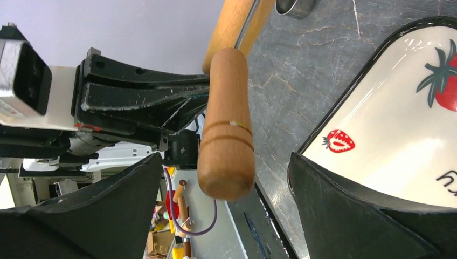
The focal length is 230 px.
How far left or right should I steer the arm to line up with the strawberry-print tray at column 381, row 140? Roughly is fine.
170 mm right, approximately.
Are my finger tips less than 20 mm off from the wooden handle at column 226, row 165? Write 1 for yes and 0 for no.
0
